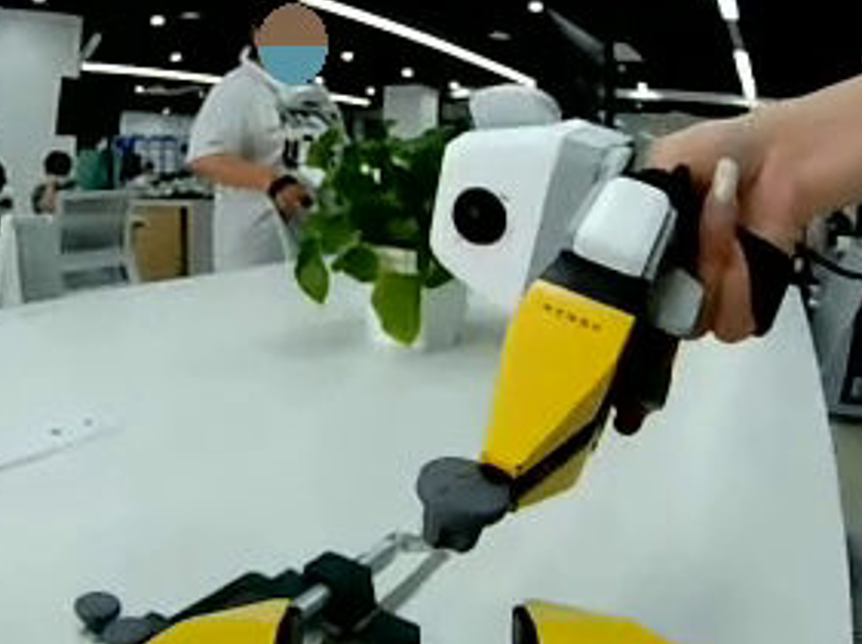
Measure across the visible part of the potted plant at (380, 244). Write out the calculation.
Physical size ≈ 23.7 cm
Endpoints: (380, 133), (380, 332)
Size in the image = 332 - 133 = 199 px
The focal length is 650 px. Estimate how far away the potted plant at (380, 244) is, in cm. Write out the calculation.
Depth = focal length × physical size / size in the image = 650 × 23.7 / 199 = 77.4 cm
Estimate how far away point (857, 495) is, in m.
1.823
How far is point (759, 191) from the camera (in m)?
0.235
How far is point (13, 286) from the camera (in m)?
1.024
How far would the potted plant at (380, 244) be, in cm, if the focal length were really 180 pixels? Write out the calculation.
Depth = focal length × physical size / size in the image = 180 × 23.7 / 199 = 21.4 cm
